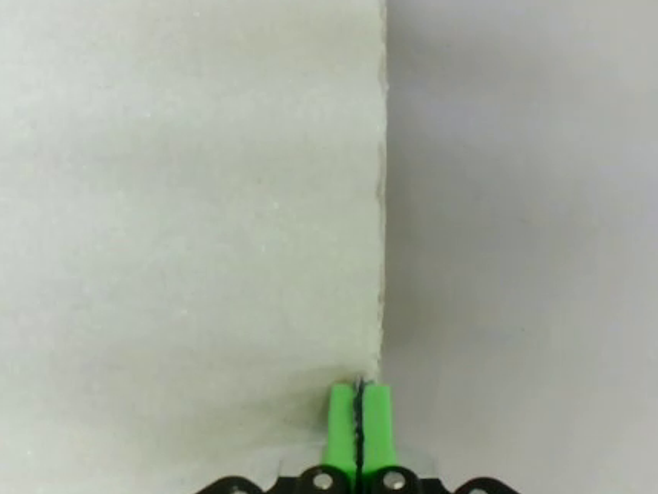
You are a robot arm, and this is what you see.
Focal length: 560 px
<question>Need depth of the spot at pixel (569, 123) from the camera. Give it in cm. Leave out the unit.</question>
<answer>19.3</answer>
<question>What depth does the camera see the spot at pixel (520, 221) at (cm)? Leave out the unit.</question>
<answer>20.4</answer>
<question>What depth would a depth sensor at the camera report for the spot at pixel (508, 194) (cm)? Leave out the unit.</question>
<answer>20.1</answer>
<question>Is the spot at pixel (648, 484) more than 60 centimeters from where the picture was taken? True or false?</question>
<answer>False</answer>
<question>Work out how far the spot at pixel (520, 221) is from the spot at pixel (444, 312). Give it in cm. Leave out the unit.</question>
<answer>4.7</answer>
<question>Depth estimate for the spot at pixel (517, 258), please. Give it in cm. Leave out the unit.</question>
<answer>20.8</answer>
